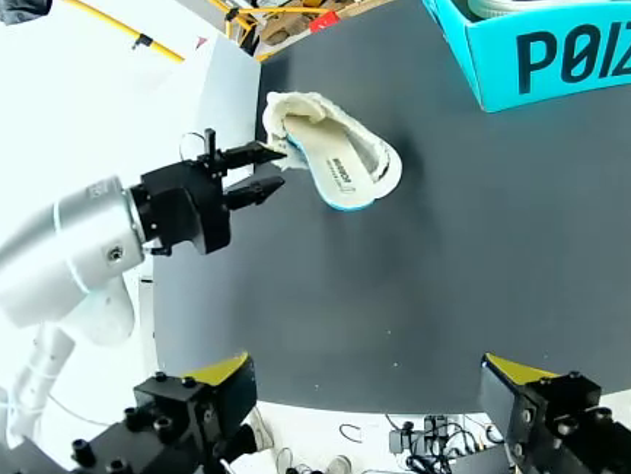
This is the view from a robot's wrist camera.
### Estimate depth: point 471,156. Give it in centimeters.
Depth: 32.5 cm.

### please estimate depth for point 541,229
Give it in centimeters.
It's 26.6 cm away.

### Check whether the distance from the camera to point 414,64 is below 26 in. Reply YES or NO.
YES

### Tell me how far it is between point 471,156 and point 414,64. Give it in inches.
Best guess: 7.1 in.

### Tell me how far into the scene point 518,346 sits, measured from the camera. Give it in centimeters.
25.9 cm from the camera.

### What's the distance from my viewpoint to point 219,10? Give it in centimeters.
It's 178.0 cm away.

